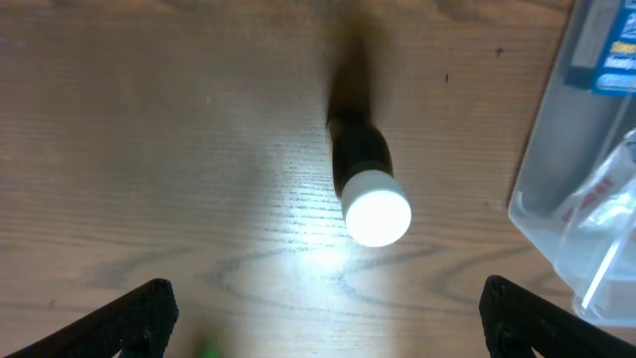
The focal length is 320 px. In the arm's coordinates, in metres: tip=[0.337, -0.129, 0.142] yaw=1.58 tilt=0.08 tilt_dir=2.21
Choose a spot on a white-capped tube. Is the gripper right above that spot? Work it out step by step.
White-capped tube: at (373, 194)
Spot straight below the gripper: (306, 142)
Gap right in the image ≈ 0.025 m
Gap up in the image ≈ 0.009 m (as if seen from straight overhead; perspective puts the point's pixel below the landing spot)
Image right, in the arm's axes = (cos(yaw), sin(yaw)) = (cos(1.58), sin(1.58)) = (-0.009, 1.000)
Image up, in the arm's axes = (-sin(yaw), cos(yaw)) = (-1.000, -0.009)
Move = gap right · image right + gap up · image up = 0.025 · (-0.009, 1.000) + 0.009 · (-1.000, -0.009) = (-0.009, 0.025) m
New position = tip + move = (0.337, -0.129) + (-0.009, 0.025) = (0.328, -0.104) m
Distance to move = √((-0.009)² + 0.025²) = 0.027 m
Lined up (within 0.02 m)? 0.027 ≥ 0.02, so no
